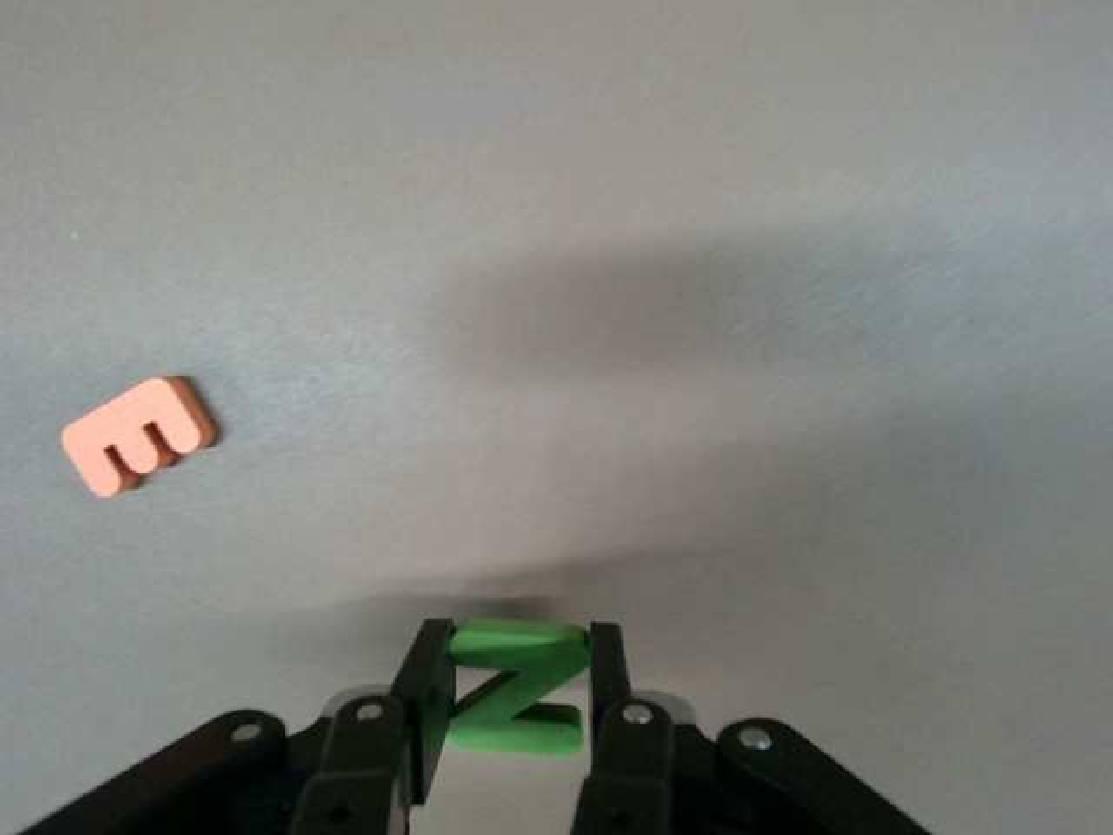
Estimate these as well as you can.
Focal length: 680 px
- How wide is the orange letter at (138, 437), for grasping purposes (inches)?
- 0.8 in
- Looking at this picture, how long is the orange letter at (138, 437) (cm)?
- 3.4 cm
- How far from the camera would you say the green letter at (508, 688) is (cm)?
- 15.2 cm
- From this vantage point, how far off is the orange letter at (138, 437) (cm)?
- 16.5 cm
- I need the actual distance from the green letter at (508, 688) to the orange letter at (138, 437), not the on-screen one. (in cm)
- 10.9 cm
